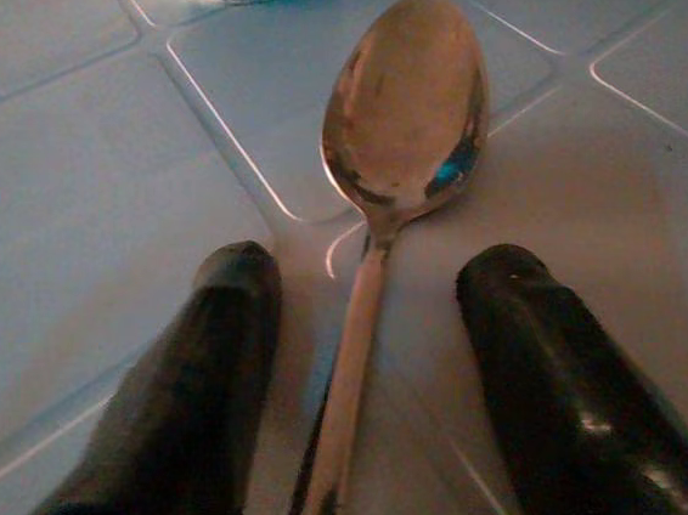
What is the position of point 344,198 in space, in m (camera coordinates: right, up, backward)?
(0.000, 0.014, -0.117)

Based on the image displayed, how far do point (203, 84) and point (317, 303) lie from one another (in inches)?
3.18

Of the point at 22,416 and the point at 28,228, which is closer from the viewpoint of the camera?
the point at 22,416

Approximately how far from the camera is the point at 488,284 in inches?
3.58

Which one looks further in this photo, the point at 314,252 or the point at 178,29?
the point at 178,29

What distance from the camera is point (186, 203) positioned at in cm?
11.8

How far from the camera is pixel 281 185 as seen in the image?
121mm

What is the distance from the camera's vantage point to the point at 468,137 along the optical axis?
0.383ft

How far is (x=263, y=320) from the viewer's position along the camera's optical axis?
80 millimetres

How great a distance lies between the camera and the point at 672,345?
3.87 inches

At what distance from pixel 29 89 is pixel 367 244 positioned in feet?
0.370

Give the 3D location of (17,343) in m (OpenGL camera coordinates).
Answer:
(-0.067, -0.017, -0.099)

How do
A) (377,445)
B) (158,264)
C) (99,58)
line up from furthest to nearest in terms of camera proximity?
(99,58) > (158,264) > (377,445)

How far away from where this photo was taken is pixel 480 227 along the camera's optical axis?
114mm

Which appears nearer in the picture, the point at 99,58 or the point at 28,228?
the point at 28,228

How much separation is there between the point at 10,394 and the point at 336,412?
63 millimetres

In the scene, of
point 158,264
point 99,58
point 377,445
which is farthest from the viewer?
point 99,58

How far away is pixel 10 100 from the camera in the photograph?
0.138m

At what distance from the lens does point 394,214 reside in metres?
0.114

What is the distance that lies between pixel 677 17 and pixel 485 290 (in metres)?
0.137

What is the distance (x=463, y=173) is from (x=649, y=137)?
0.057 m

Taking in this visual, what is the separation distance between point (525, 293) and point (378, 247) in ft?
0.126

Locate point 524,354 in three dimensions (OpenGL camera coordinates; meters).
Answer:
(0.027, -0.014, -0.074)
